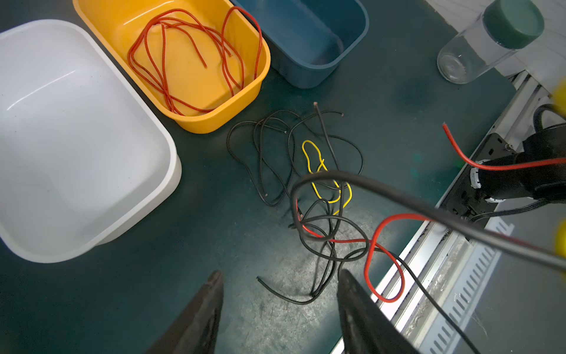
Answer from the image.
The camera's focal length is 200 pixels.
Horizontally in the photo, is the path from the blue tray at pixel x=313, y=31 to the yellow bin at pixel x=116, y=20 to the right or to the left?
left
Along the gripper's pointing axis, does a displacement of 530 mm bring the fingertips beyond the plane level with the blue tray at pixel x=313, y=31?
Yes
